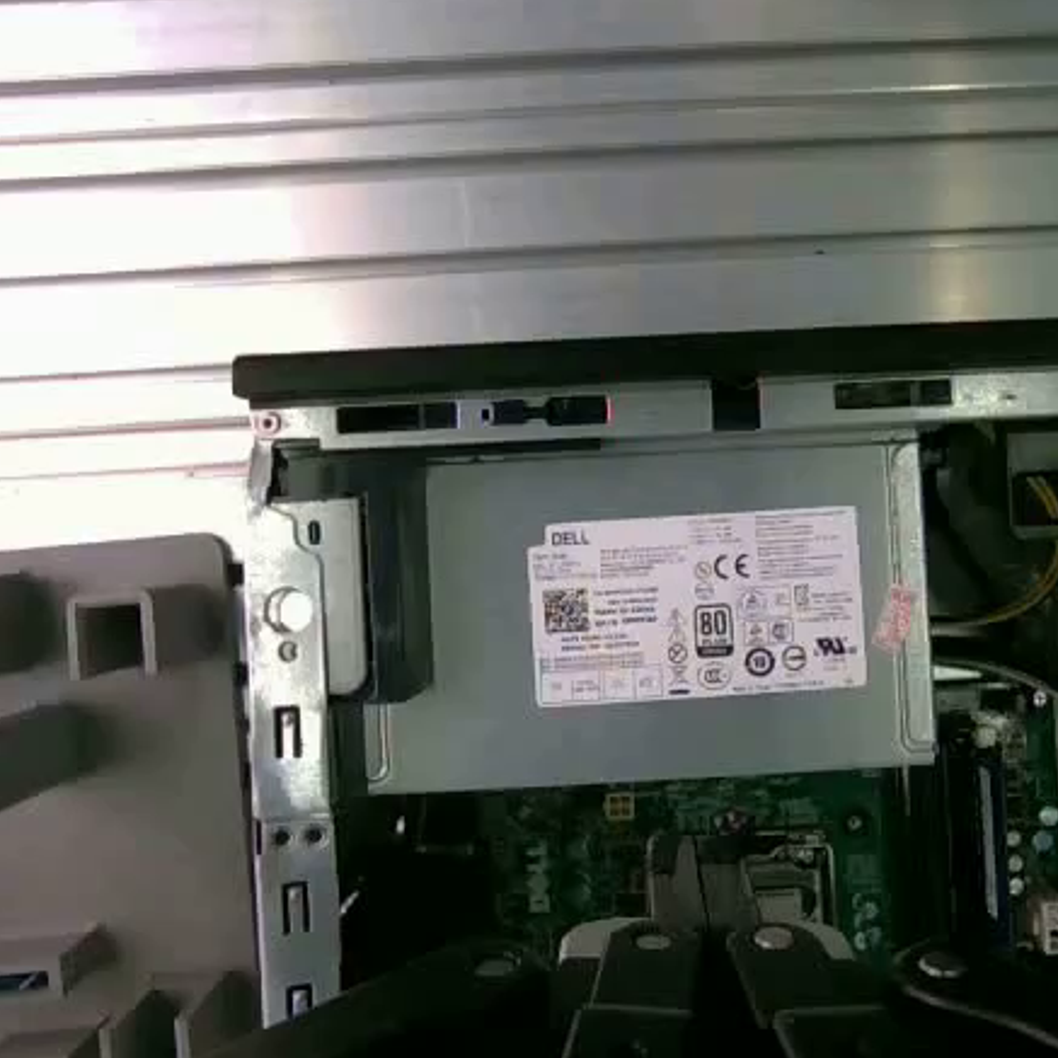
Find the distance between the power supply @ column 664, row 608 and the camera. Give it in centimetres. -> Its depth is about 22.5 cm.
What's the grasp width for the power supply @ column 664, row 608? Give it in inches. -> Approximately 4.2 in.
